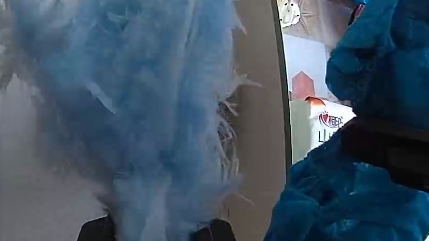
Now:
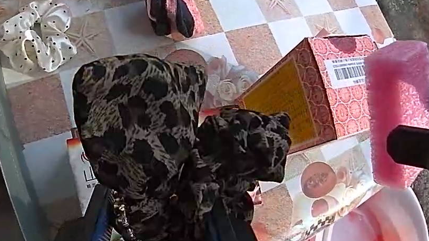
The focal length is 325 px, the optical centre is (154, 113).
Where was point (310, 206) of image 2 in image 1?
hidden
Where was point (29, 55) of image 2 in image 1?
hidden
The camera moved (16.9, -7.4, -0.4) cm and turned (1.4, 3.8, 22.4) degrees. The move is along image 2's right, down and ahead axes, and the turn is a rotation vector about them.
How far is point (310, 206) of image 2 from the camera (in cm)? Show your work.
In image 1: hidden, so can't triangulate
Estimated depth ≈ 32.8 cm
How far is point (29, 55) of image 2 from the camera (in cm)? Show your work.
In image 1: hidden, so can't triangulate
Estimated depth ≈ 30.1 cm
